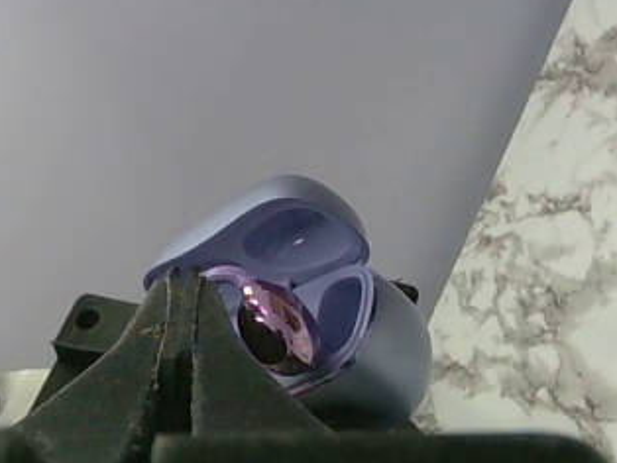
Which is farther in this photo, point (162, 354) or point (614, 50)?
point (614, 50)

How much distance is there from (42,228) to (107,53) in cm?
17.9

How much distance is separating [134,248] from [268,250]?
1.948 feet

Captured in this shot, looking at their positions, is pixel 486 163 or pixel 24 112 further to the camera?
pixel 486 163

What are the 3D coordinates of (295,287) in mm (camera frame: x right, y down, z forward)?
(-3, 12, 175)

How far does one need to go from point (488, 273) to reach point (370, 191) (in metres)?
0.15

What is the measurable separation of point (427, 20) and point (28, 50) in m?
0.39

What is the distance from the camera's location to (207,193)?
75.3 centimetres

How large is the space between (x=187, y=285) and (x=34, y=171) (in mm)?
624

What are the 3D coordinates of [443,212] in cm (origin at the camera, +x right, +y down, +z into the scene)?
(13.4, -2.0, 80.1)

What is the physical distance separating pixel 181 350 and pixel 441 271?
0.72 meters

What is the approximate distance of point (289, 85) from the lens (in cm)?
75.8

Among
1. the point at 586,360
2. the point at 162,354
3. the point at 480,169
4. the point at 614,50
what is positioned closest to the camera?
the point at 162,354

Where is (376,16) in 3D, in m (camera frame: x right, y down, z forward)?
(0.066, -0.213, 0.768)

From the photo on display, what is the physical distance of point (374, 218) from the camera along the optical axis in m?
0.79

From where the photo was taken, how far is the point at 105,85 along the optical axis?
720 mm

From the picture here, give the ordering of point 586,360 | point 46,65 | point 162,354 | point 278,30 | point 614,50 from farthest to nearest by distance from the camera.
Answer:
1. point 278,30
2. point 46,65
3. point 614,50
4. point 586,360
5. point 162,354

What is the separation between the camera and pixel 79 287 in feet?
2.40

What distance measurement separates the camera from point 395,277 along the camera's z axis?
79.9 centimetres

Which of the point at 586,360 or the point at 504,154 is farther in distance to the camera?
the point at 504,154

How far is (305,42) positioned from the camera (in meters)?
0.76

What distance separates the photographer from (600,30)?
69.3 cm

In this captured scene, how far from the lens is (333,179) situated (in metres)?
0.78
